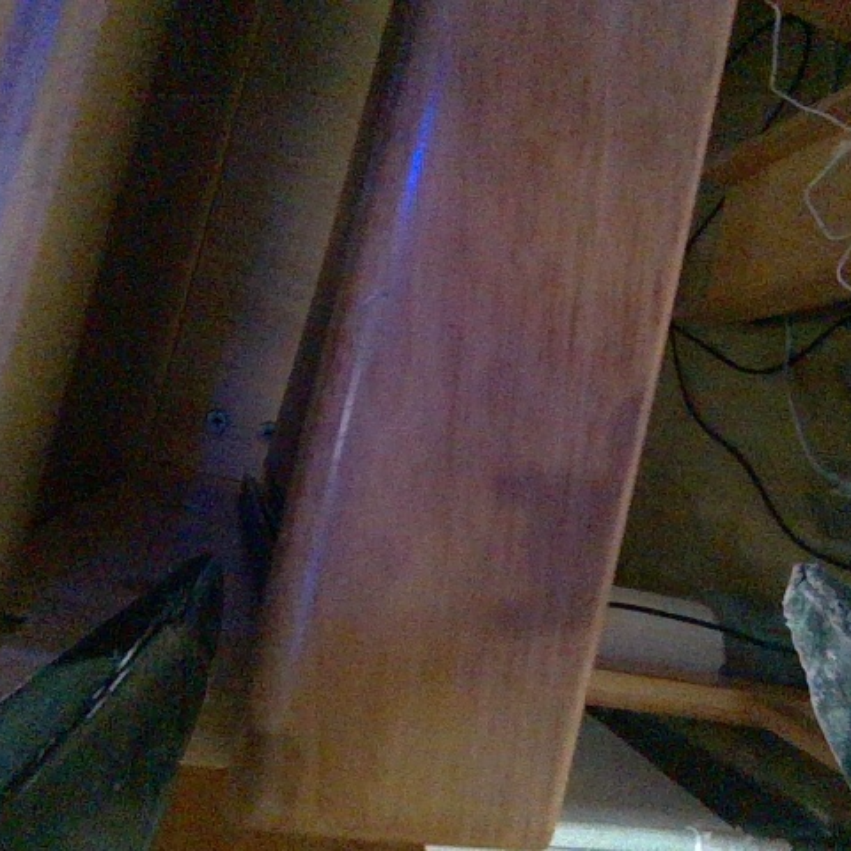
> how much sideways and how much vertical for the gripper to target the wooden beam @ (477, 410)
0.004 m to the left; 0.026 m up
